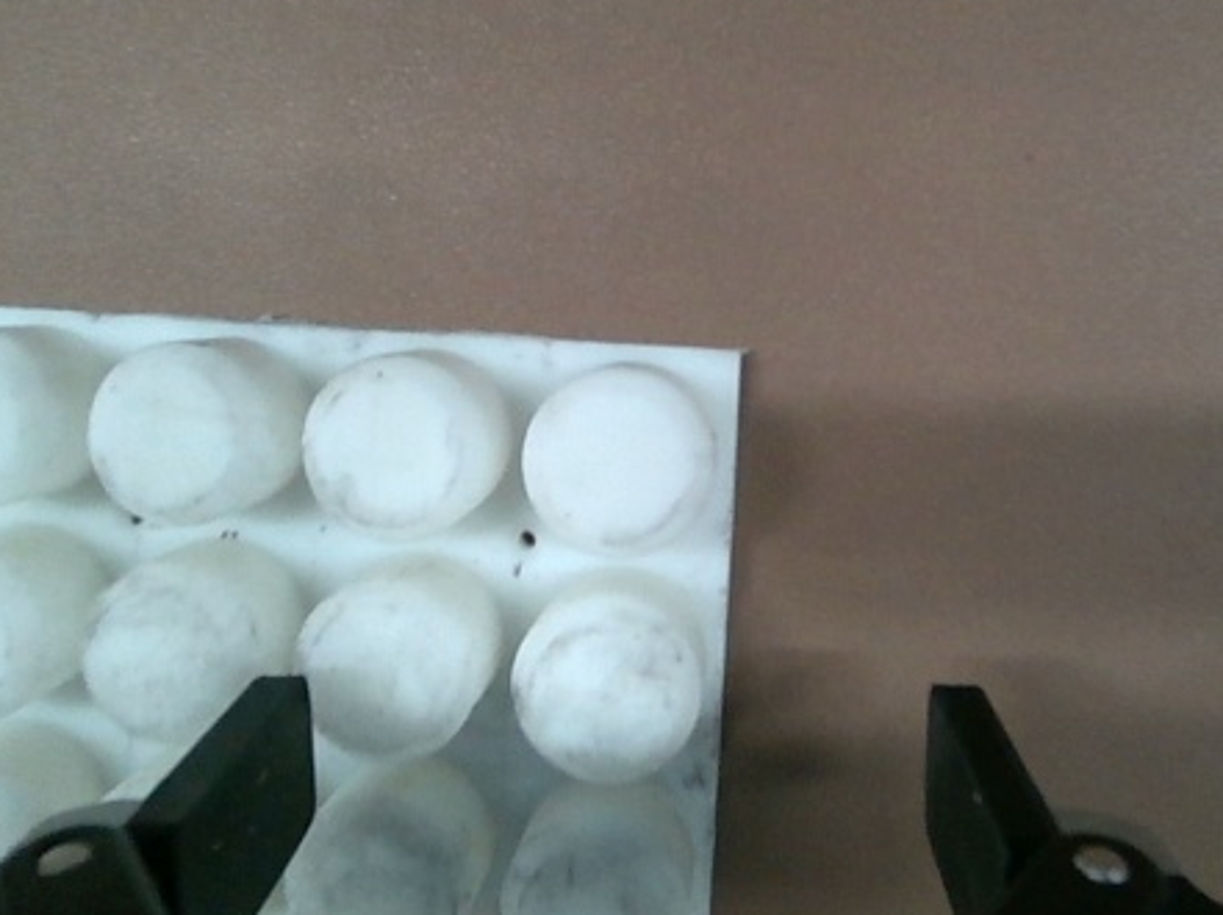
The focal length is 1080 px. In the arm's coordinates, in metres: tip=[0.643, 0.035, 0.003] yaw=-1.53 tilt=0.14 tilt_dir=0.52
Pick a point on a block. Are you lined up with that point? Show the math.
Block: pixel (492, 589)
Spot straight below the gripper: (629, 708)
Gap right in the picture: about -0.022 m
Gap up in the picture: about 0.017 m
Picture right, in the arm's axes = (cos(yaw), sin(yaw)) = (cos(-1.53), sin(-1.53)) = (0.041, -0.999)
Picture up, in the arm's axes = (-sin(yaw), cos(yaw)) = (0.999, 0.041)
Move = gap right * picture right + gap up * picture up = -0.022 * (0.041, -0.999) + 0.017 * (0.999, 0.041) = (0.016, 0.023) m
New position = tip + move = (0.643, 0.035) + (0.016, 0.023) = (0.659, 0.058) m
Distance to move = sqrt(0.016^2 + 0.023^2) = 0.028 m
Lined up (within 0.02 m)? 0.028 >= 0.02, so no
